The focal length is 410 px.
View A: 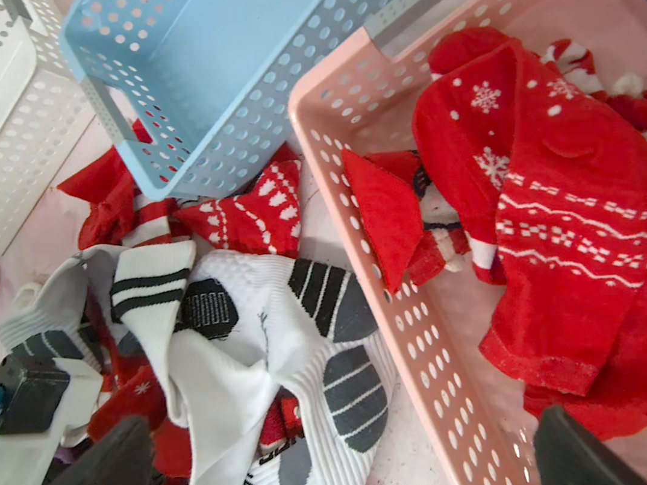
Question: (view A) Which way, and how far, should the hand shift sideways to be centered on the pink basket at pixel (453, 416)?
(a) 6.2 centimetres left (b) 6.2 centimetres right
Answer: b

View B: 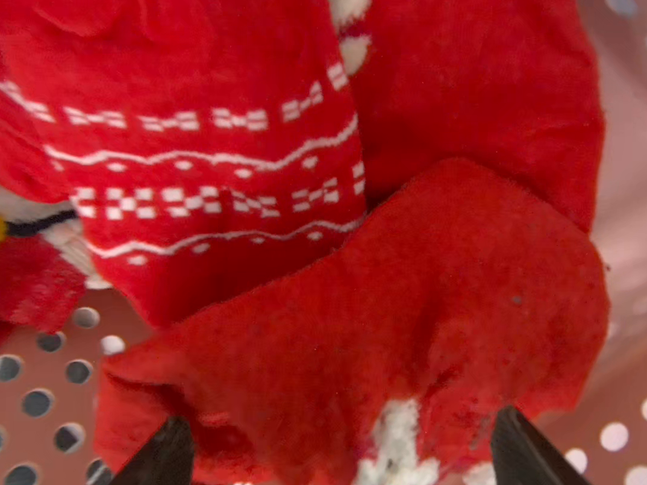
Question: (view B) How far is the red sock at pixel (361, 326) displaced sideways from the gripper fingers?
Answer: 0.5 centimetres right

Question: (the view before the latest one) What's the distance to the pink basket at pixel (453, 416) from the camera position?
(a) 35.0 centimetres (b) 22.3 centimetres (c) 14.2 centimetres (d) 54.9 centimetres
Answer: b

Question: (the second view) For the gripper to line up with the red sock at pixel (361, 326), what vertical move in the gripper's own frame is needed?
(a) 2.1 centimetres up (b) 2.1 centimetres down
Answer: a

